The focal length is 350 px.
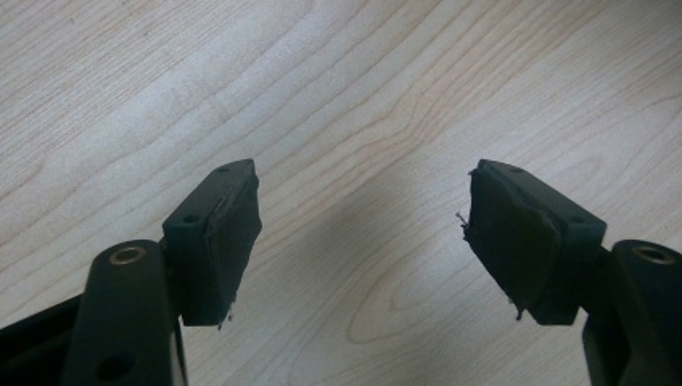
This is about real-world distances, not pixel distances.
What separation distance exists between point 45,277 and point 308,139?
0.119m

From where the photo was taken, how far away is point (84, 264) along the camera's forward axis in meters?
0.139

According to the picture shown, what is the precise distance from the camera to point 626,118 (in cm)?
14.4

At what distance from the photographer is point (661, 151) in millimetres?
144

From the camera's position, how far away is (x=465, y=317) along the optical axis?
14.1cm

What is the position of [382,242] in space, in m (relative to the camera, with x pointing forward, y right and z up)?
(0.141, 0.017, -0.020)

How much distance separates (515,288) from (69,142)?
0.552 ft

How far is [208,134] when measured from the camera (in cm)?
14.1

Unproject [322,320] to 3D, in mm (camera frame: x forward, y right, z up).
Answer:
(140, -7, -52)

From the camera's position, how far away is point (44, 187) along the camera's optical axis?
0.458 ft

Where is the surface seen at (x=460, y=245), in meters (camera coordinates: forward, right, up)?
(0.142, 0.049, -0.022)

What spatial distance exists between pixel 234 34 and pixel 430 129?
0.294 ft

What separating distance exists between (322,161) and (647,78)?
0.141 metres

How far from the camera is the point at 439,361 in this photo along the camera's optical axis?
14.0cm

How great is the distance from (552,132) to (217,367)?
6.57 inches

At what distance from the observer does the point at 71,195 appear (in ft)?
0.458

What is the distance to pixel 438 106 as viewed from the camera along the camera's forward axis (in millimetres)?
143

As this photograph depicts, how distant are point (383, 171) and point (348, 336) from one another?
68 mm
